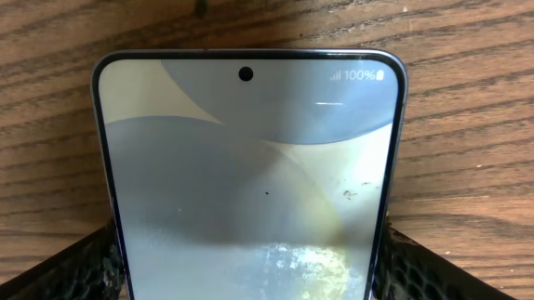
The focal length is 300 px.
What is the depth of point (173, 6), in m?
0.074
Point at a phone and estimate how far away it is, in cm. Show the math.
Position in the image: (248, 133)
Endpoints: (106, 174), (392, 174)
Size in pixels = 392 - 106 = 286 px
Physical size ~ 7.8 cm
Depth = focal length * physical size / size in pixels = 300 * 7.8 / 286 = 8.2 cm
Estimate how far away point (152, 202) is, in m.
0.084
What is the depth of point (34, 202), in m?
0.093
